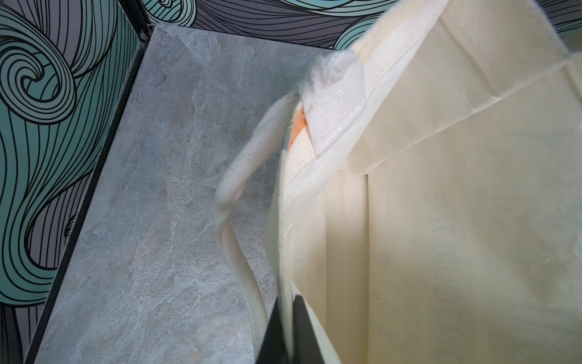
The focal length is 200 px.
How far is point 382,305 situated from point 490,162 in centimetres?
18.3

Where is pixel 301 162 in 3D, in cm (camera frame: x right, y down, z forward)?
(0.6, -0.9, 8.8)

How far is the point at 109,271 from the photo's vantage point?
0.964ft

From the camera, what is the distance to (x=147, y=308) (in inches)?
11.24

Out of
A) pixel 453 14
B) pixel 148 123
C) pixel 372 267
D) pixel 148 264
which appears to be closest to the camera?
pixel 453 14

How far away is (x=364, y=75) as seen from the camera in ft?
0.297

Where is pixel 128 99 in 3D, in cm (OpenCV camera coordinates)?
(-29.9, -15.2, 38.5)

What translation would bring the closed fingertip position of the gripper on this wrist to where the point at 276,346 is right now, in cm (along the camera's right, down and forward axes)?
(-0.3, -0.3, -2.9)

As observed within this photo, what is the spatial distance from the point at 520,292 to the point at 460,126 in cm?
13.0

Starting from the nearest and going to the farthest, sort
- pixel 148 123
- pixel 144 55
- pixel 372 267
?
pixel 372 267 < pixel 148 123 < pixel 144 55

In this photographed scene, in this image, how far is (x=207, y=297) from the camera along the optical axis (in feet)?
0.977

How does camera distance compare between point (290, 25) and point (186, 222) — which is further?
point (290, 25)

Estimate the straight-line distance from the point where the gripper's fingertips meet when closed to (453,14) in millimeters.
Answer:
160

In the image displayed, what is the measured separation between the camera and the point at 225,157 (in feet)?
1.215

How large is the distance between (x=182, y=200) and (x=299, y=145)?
0.312m

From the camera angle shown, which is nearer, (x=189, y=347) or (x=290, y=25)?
(x=189, y=347)

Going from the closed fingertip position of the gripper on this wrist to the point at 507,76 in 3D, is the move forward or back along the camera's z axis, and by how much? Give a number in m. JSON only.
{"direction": "forward", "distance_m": 0.022}

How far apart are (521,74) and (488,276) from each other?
6.07 inches

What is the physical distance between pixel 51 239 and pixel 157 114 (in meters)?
0.246

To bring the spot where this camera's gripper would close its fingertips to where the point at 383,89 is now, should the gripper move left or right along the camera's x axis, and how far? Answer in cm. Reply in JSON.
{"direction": "right", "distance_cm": 5.3}

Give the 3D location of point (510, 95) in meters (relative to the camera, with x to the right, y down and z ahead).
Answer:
(0.149, -0.056, 0.135)

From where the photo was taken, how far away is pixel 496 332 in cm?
16.4

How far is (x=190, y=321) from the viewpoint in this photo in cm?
28.7

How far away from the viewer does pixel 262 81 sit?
17.14 inches

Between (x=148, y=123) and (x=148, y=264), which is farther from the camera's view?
(x=148, y=123)

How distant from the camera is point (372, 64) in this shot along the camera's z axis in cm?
9.4

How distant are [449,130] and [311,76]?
16.7 centimetres
